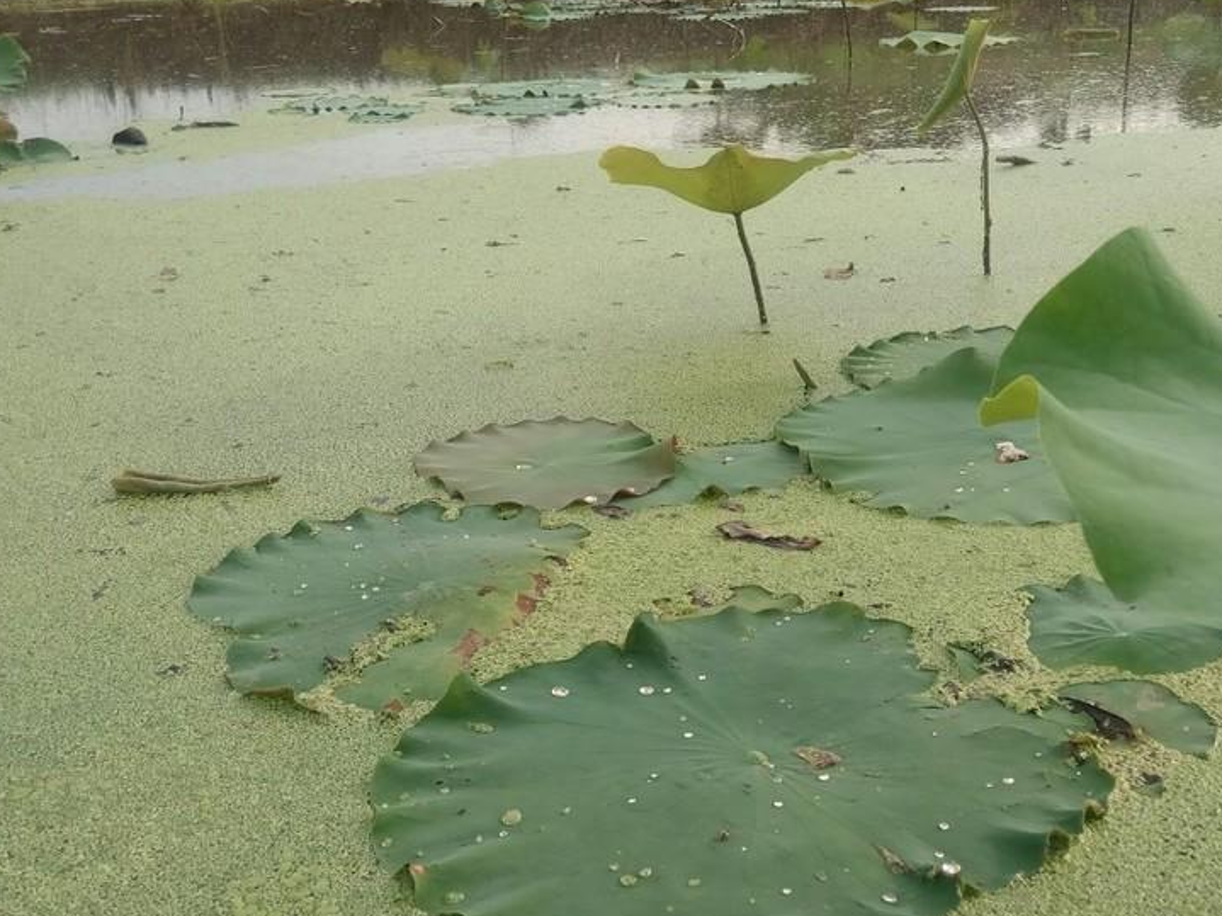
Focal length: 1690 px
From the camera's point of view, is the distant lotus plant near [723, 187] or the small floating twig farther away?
the distant lotus plant
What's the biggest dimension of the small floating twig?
0.19 meters
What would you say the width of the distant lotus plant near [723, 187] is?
0.34 meters
